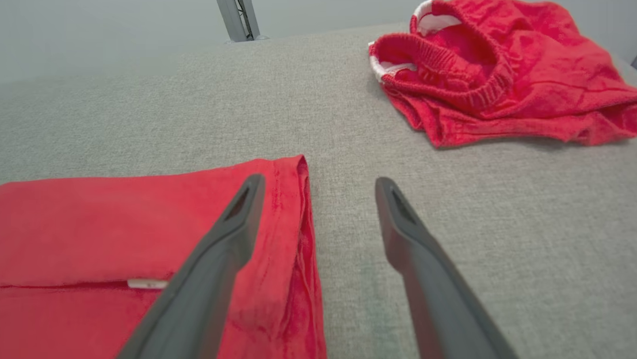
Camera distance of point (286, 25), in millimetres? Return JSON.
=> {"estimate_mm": 611}
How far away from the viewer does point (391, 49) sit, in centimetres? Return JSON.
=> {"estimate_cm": 22}
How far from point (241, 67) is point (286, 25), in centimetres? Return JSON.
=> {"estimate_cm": 39}
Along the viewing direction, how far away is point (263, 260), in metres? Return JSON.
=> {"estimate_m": 0.14}
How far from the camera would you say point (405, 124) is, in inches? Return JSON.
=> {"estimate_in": 8}
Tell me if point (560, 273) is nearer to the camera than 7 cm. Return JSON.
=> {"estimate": false}
